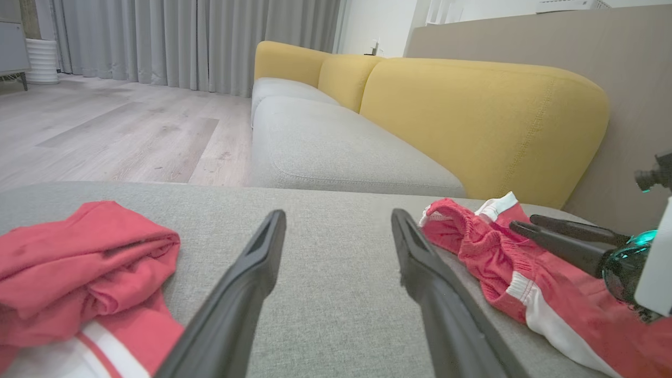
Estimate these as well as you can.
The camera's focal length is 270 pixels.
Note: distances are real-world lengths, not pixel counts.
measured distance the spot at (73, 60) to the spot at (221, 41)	1.548 m
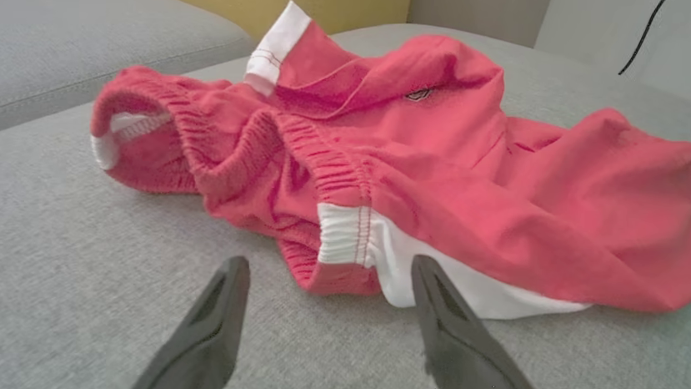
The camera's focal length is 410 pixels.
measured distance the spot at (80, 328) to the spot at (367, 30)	0.484 m
